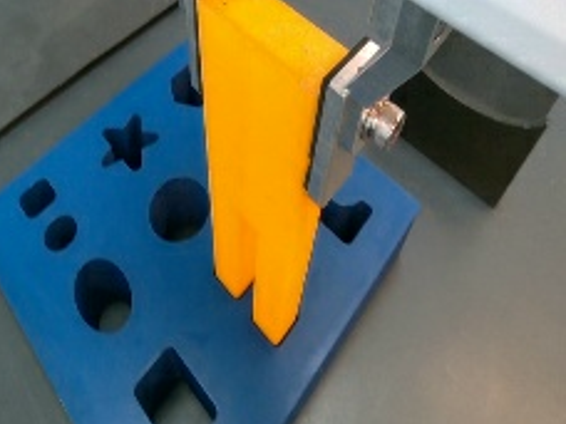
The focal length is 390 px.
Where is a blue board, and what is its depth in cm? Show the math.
Pixel: (115, 221)
Endpoints: (10, 186), (316, 381)
Size in the image = sqrt((316 - 10)**2 + (381 - 186)**2) = 363 px
Physical size ~ 23.5 cm
Depth = focal length * physical size / size in the image = 390 * 23.5 / 363 = 25.2 cm
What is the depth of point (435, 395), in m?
0.26
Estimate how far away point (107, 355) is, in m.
0.22
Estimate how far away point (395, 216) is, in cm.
26.1
